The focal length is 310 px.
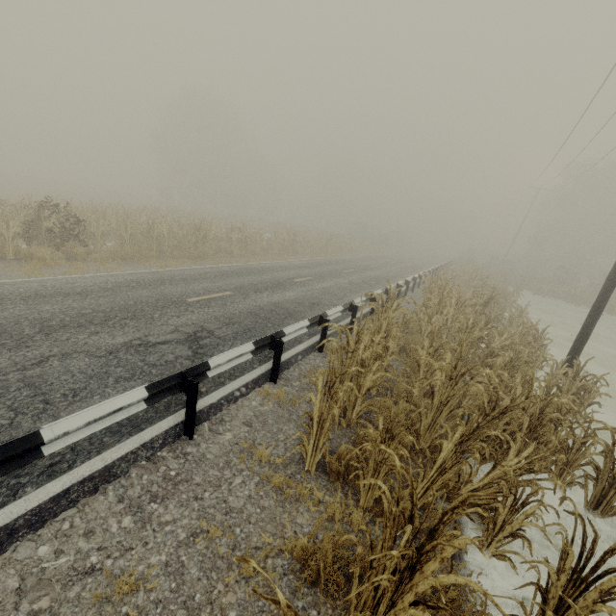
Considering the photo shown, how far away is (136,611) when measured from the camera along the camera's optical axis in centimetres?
244

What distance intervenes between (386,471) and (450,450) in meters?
0.80

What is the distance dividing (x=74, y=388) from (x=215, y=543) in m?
3.04

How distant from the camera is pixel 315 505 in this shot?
362 cm

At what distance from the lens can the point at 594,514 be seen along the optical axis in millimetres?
4680

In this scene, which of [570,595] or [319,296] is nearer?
[570,595]

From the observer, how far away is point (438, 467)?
12.1ft

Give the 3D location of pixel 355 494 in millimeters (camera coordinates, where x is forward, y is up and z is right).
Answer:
(3877, -2344, 600)

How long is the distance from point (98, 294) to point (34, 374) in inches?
157

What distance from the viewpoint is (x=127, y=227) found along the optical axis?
44.4ft

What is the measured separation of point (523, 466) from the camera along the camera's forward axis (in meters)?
3.81

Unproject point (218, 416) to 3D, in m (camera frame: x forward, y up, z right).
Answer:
(4.71, -1.66, -1.38)

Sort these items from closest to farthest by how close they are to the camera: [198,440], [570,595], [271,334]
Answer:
[570,595] < [198,440] < [271,334]

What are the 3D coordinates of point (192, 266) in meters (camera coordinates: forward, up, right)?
(14.07, 1.91, -5.25)

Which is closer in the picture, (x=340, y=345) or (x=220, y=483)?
(x=220, y=483)

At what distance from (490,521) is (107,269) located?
40.6ft

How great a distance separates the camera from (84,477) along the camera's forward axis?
10.7 feet

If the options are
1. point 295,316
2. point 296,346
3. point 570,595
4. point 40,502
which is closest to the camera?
point 570,595

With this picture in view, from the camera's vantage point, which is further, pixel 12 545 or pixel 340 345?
pixel 340 345

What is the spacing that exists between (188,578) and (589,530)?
5793mm

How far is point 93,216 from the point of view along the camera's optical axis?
1343 cm

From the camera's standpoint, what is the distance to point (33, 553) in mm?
2645
